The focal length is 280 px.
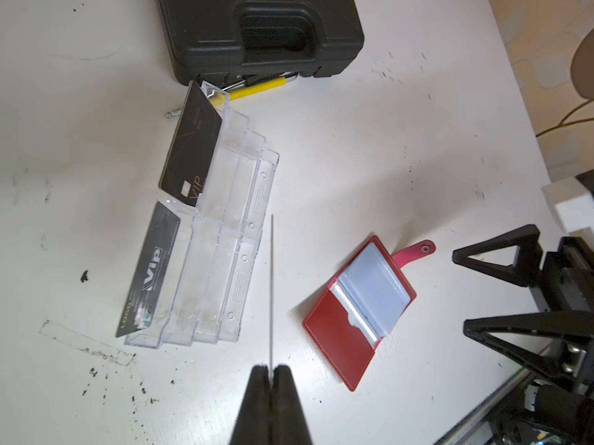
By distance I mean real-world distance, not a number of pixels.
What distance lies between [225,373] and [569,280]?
1.101 ft

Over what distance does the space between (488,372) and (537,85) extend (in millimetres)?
537

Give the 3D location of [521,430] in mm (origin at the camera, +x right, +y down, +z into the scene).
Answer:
(325, 285, 439)

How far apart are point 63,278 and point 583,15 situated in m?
0.871

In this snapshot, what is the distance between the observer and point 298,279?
0.344 m

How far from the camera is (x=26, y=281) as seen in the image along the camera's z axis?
0.233m

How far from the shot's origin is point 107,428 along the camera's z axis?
0.246 m

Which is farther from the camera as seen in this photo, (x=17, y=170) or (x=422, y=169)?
(x=422, y=169)

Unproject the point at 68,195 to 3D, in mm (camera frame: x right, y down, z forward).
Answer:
(-226, -25, 255)

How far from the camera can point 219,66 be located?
0.291m

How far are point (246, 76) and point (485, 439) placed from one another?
22.65 inches

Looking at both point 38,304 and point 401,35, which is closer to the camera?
point 38,304

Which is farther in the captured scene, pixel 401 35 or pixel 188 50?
pixel 401 35

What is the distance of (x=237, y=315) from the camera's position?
1.009 feet

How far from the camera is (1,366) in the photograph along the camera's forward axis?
0.719 ft

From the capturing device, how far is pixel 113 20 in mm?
292

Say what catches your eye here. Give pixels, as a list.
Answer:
- clear acrylic multi-compartment tray (248, 251)

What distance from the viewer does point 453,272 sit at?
0.449 m
